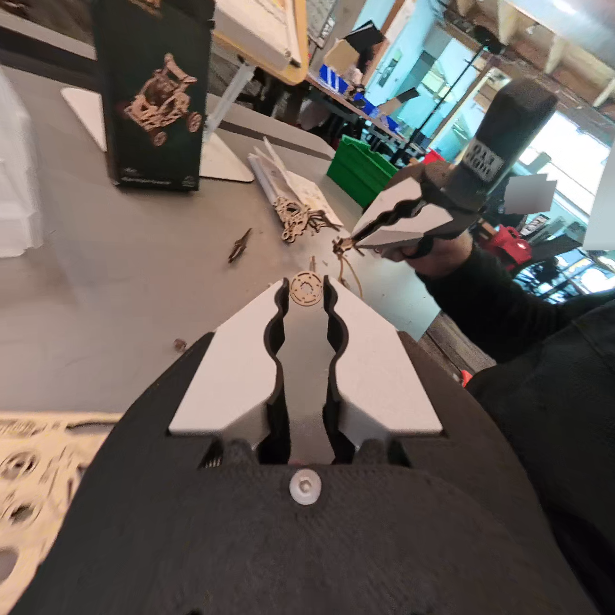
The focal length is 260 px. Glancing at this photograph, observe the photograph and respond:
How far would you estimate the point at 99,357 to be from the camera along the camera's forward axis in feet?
0.57

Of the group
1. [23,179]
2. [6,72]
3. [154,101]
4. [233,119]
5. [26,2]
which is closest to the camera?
[23,179]

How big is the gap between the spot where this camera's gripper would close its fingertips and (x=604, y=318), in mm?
307

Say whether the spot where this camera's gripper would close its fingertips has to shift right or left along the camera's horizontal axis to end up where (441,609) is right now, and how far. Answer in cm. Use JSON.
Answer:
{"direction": "right", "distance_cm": 1.9}

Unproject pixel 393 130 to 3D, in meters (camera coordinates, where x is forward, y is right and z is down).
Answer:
(3.714, 1.242, -2.543)

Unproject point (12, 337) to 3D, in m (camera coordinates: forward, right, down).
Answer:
(0.157, -0.180, 0.018)

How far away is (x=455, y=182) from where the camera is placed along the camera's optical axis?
26.6 centimetres

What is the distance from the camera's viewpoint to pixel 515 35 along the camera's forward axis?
4.74 meters

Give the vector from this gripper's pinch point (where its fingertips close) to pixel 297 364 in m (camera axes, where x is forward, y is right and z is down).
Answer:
(0.108, -0.011, 0.073)

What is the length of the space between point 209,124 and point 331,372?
519 millimetres

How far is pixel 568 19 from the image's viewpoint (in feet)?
9.27

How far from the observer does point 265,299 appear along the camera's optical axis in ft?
0.37

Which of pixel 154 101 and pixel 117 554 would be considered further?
pixel 154 101

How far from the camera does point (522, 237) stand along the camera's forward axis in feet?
8.97

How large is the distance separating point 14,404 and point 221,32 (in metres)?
0.40

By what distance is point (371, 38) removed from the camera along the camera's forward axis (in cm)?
217.1

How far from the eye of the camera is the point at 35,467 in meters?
0.13

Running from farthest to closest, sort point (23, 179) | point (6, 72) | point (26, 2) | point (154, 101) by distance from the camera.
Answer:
point (26, 2)
point (6, 72)
point (154, 101)
point (23, 179)

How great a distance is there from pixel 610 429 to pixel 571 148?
7.08m

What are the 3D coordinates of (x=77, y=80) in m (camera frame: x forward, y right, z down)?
(0.369, -0.328, -0.325)

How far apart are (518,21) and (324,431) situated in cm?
756.9

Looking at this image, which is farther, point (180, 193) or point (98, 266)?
point (180, 193)

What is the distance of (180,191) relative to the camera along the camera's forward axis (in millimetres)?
334

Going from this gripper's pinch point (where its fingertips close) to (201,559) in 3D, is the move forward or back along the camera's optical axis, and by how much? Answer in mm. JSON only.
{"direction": "back", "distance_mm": 111}

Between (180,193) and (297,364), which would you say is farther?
(180,193)

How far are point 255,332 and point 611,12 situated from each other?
5.01m

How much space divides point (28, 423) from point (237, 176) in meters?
0.41
